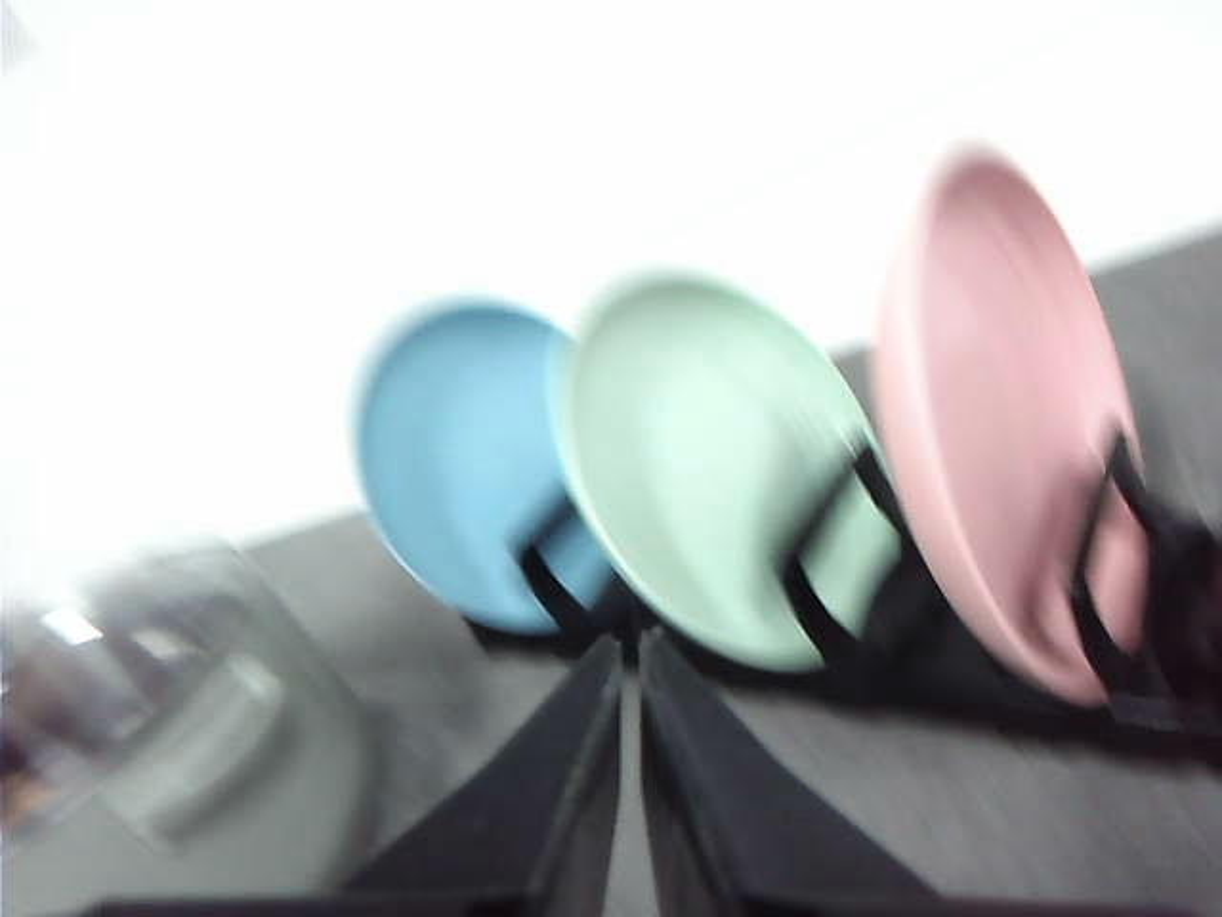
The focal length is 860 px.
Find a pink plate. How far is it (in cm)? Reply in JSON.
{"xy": [999, 383], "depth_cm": 36.9}
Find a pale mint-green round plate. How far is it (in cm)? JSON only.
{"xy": [707, 421], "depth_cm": 44.5}
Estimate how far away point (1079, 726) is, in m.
0.313
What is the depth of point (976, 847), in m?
0.305
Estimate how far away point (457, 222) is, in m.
0.742
